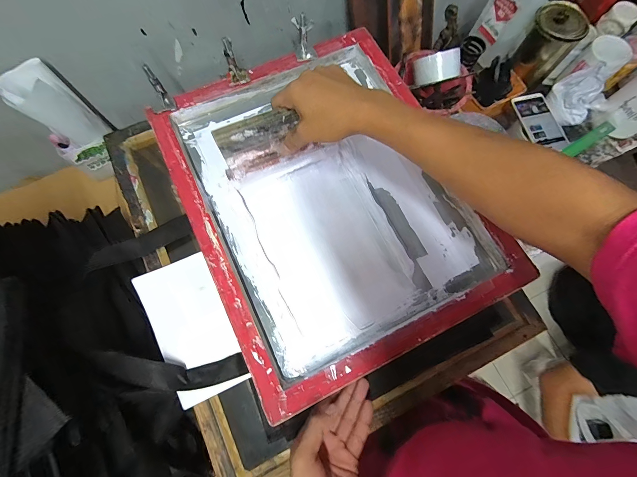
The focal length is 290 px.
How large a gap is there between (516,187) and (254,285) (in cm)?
33.5

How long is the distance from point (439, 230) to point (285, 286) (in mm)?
253

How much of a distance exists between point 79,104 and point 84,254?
0.893ft

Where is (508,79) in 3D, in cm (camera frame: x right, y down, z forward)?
(43.5, -36.2, 65.0)

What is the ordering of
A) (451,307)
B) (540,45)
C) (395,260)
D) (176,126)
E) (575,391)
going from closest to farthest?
1. (451,307)
2. (395,260)
3. (176,126)
4. (540,45)
5. (575,391)

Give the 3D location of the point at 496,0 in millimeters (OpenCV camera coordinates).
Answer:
(398, -532, 636)

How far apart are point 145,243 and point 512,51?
2.890ft

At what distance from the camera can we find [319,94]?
0.310 m

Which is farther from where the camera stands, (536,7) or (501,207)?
(536,7)

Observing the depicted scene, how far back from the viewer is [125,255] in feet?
1.355

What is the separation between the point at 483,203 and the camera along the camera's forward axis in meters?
0.275

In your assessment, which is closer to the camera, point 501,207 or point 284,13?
point 501,207

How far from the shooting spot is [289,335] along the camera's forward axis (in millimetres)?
400

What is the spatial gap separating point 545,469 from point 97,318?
51.5 cm

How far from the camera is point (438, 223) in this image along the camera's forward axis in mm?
448

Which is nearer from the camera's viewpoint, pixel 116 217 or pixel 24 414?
pixel 24 414

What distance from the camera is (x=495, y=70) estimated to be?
62.6cm

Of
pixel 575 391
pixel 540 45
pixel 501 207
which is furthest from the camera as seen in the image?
pixel 575 391

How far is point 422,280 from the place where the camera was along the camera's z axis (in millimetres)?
421

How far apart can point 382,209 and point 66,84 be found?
1.893ft

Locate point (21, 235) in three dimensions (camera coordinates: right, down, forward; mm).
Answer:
(-435, -4, 418)

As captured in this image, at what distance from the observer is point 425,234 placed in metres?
0.442

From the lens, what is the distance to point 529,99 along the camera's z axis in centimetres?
63.4
